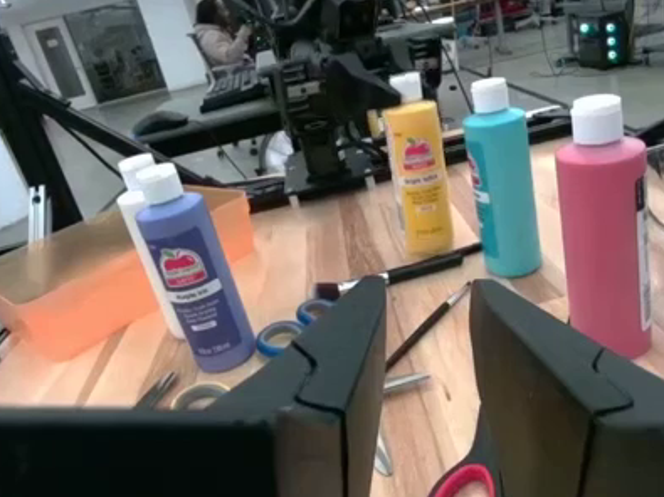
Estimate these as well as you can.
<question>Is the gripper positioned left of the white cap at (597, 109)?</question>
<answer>yep</answer>
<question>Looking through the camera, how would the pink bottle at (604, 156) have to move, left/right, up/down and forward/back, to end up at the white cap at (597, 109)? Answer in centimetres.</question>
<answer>left 0.3 cm, up 2.6 cm, forward 0.1 cm</answer>
